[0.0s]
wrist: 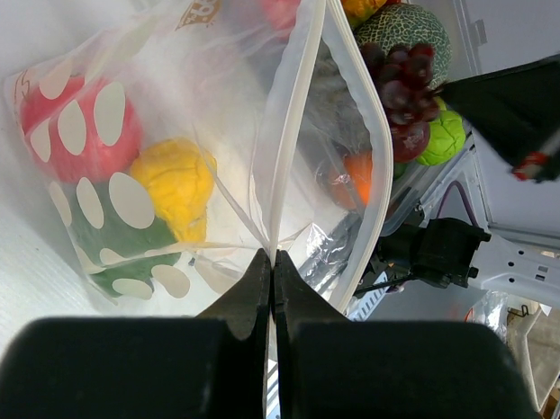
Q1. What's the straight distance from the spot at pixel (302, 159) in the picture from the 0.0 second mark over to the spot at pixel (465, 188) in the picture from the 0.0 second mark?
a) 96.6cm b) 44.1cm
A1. b

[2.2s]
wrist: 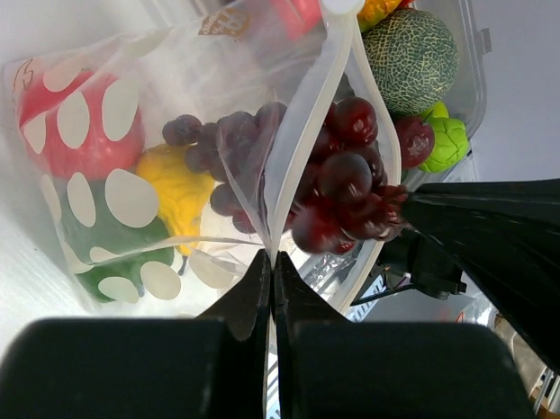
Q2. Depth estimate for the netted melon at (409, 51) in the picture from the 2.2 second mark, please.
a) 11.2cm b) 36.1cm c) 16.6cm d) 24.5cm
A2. b

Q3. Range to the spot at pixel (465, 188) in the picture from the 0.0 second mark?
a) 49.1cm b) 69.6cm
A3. b

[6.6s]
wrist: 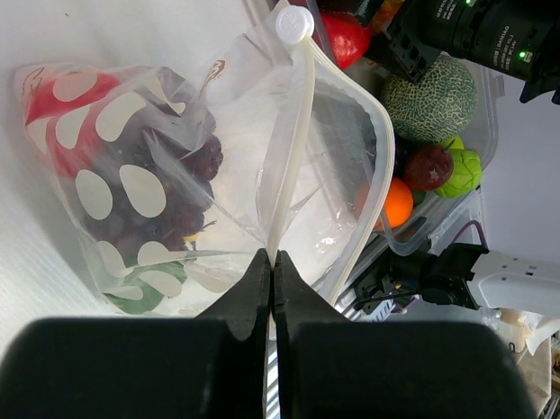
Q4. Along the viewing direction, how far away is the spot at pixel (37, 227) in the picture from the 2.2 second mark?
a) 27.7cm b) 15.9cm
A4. a

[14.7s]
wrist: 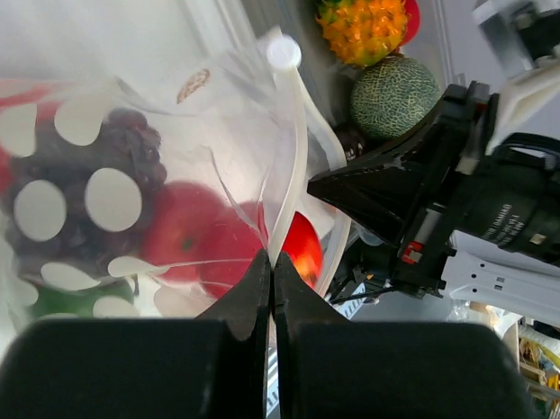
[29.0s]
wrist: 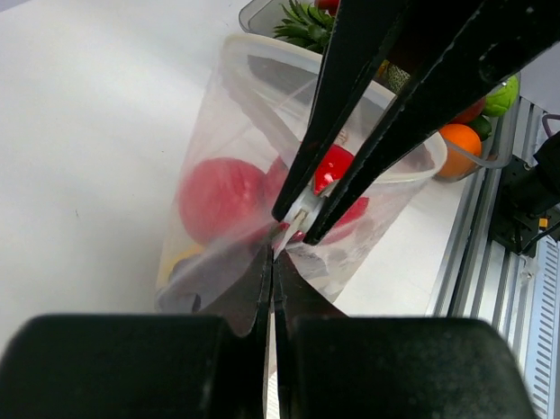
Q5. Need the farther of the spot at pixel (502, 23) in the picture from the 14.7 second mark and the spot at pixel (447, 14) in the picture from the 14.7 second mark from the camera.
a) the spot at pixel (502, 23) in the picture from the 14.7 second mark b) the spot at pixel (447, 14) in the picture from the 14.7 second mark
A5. b

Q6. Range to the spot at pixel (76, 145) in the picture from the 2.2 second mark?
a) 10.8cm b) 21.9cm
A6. b

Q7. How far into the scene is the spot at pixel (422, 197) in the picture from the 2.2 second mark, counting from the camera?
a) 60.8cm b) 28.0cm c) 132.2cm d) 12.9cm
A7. d

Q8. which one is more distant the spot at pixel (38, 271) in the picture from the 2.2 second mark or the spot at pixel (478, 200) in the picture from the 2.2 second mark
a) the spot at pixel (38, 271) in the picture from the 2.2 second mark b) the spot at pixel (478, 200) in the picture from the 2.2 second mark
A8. a

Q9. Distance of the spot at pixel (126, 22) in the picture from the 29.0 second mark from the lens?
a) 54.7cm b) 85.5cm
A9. a

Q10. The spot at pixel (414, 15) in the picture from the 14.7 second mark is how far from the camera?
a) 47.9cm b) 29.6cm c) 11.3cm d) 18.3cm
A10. a

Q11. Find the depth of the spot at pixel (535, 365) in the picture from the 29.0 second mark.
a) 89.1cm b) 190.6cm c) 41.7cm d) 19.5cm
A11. c

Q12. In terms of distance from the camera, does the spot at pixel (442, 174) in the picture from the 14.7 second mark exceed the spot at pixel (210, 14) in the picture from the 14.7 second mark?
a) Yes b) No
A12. b

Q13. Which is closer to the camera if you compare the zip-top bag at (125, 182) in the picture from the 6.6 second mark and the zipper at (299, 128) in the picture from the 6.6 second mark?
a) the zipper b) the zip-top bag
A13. a

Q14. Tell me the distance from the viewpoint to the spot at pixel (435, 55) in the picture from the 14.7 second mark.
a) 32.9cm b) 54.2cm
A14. b

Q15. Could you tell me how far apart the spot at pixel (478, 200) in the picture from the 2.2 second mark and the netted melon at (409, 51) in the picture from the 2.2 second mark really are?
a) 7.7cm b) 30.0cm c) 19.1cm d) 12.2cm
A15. b

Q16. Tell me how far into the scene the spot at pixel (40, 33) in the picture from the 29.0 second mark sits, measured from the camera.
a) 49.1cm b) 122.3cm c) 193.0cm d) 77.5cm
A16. a

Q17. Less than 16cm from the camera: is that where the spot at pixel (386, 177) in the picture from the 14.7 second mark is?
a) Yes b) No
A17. b

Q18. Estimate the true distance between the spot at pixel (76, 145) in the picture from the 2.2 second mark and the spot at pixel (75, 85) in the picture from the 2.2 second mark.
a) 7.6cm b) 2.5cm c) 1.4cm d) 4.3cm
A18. d

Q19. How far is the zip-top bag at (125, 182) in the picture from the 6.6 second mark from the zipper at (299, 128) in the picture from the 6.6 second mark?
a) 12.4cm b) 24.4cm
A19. a

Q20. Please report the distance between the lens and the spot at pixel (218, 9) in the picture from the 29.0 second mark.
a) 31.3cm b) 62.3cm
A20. b

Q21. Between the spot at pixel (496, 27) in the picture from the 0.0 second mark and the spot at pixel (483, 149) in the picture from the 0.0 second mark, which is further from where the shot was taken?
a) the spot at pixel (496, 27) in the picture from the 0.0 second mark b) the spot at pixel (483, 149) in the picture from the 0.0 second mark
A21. b

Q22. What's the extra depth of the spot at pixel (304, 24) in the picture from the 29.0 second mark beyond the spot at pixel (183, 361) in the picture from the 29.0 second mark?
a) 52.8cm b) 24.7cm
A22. a

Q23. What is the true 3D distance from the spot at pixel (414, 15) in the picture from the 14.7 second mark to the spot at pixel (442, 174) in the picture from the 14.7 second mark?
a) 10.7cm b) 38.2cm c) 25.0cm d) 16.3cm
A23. b

